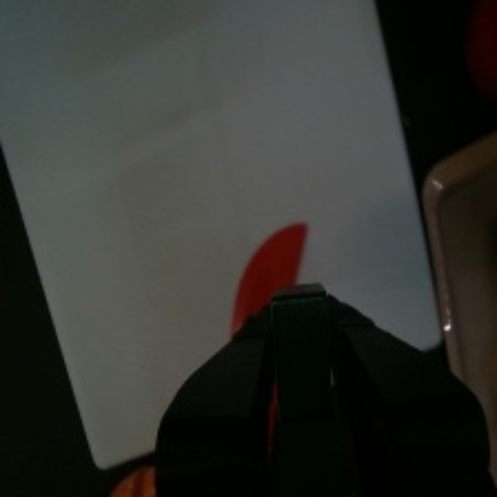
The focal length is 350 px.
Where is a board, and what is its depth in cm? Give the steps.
Pixel: (176, 151)
Opposite edges: (29, 236), (406, 155)
Apparent size = √((406 − 29)² + (236 − 155)²) = 386 px
Physical size ≈ 28.3 cm
Depth = focal length × physical size / apparent size = 350 × 28.3 / 386 = 25.7 cm
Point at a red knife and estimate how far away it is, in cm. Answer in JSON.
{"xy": [269, 274], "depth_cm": 25.1}
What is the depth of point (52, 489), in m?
0.280
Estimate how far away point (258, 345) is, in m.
0.107
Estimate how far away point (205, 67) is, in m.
0.243
